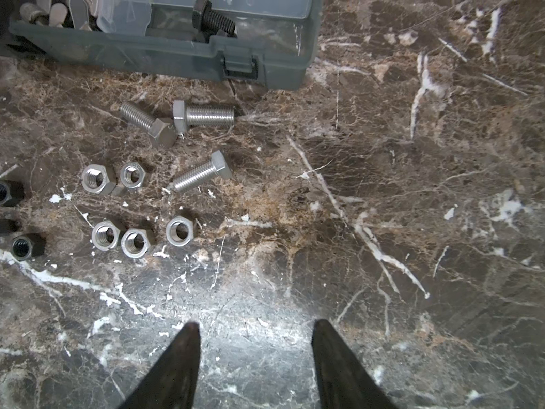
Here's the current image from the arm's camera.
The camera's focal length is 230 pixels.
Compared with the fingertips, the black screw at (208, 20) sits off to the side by 4.2cm left.
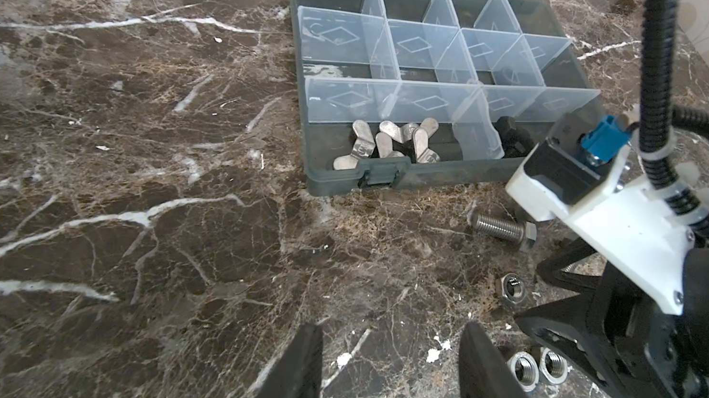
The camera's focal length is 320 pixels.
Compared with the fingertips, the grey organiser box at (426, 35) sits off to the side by 3.5cm right.
